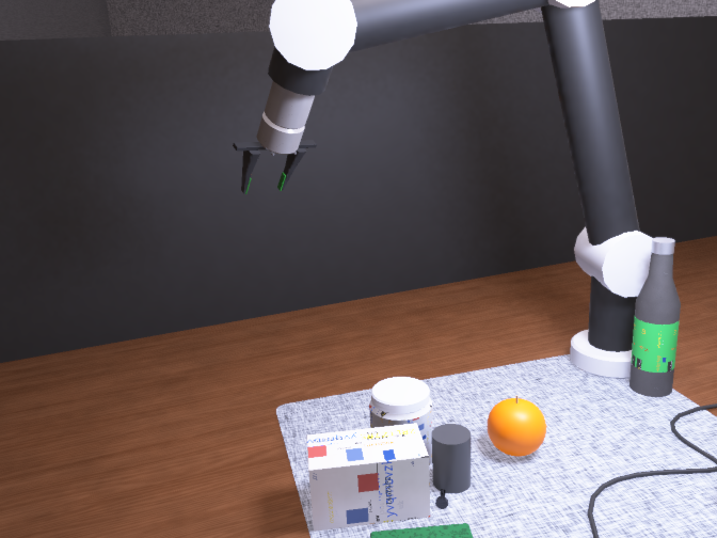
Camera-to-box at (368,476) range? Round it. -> 71 cm
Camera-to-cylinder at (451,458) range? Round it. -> 76 cm
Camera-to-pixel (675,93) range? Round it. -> 158 cm
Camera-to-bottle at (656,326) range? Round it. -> 93 cm
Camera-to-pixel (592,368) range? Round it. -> 103 cm
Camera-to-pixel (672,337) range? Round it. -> 93 cm
